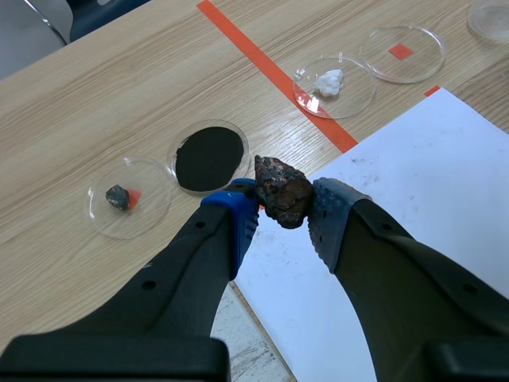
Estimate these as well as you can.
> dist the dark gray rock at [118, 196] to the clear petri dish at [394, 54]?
0.350 m
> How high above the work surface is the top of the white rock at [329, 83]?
0.016 m
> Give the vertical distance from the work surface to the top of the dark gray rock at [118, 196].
0.019 m
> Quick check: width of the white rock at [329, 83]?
0.028 m
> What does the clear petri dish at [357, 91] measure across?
0.092 m
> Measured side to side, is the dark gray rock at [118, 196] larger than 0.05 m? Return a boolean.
False
